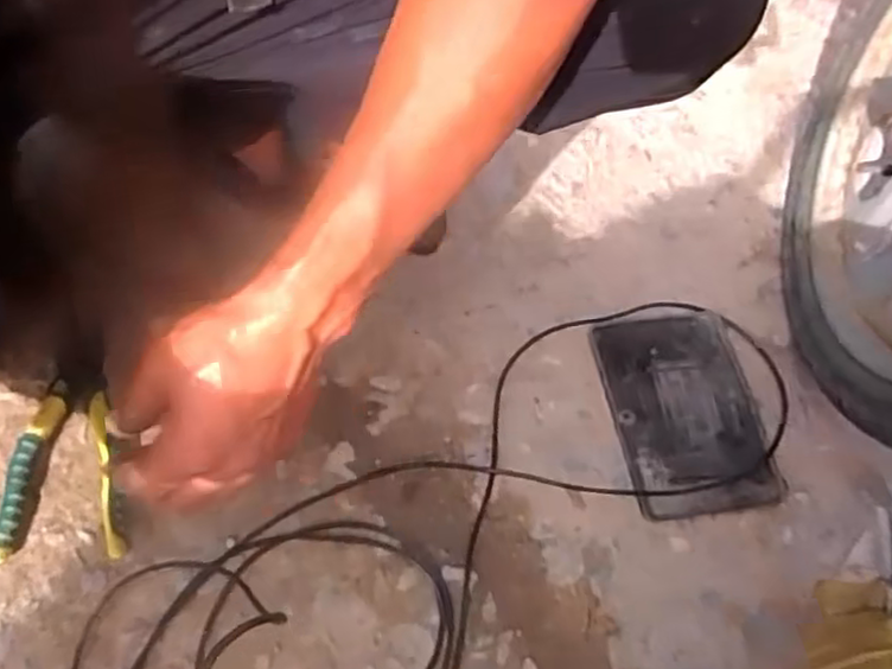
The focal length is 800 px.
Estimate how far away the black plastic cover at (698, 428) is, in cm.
66.0
